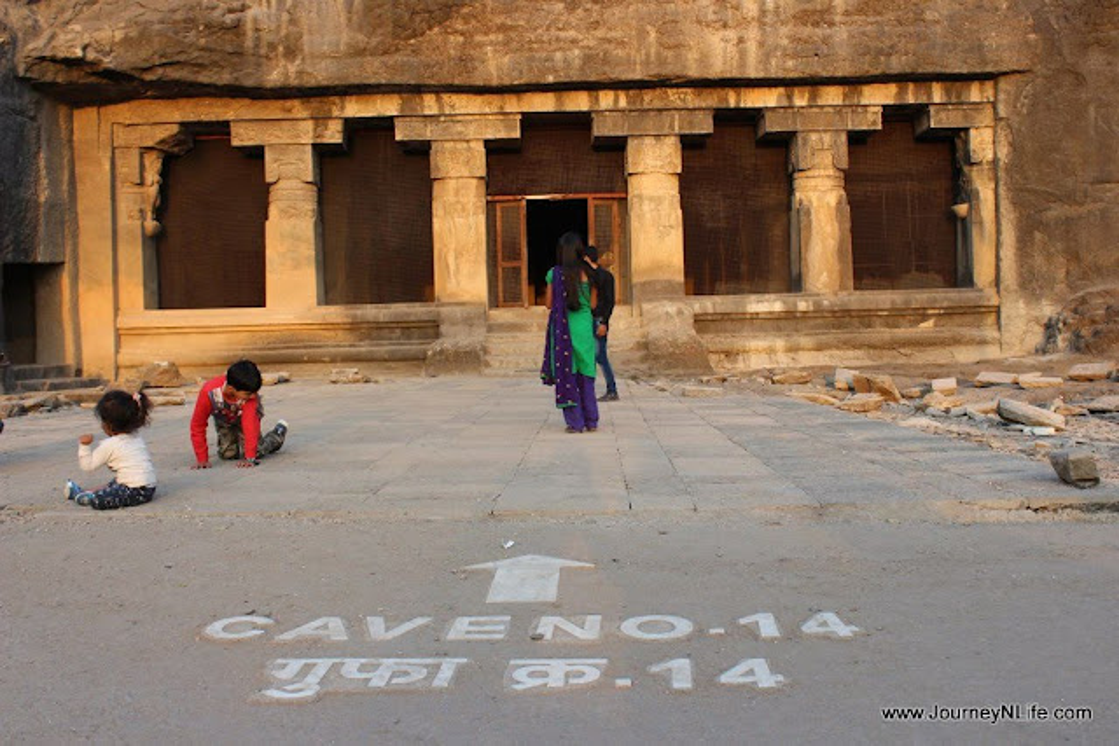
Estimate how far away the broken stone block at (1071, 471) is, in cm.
475.0
